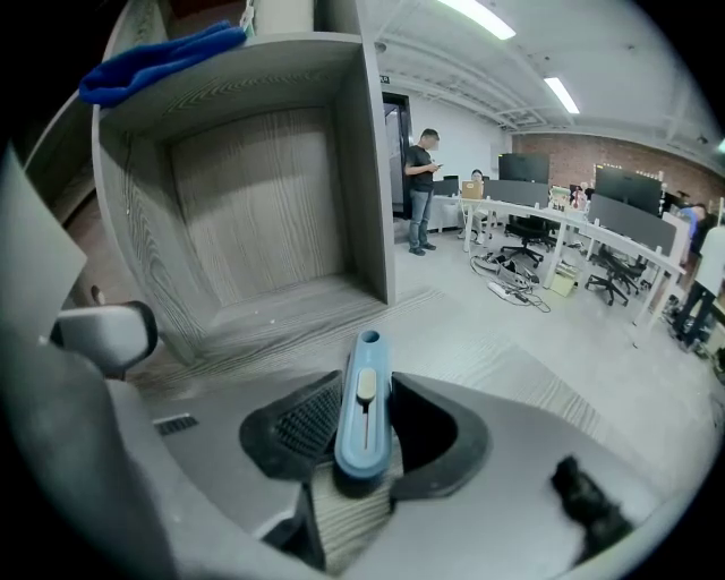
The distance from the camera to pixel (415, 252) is 2408 millimetres.
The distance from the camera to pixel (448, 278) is 1691 millimetres.
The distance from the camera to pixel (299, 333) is 173 millimetres.
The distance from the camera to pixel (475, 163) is 2779 millimetres.
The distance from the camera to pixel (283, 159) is 191 millimetres.
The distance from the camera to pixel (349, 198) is 216 millimetres.
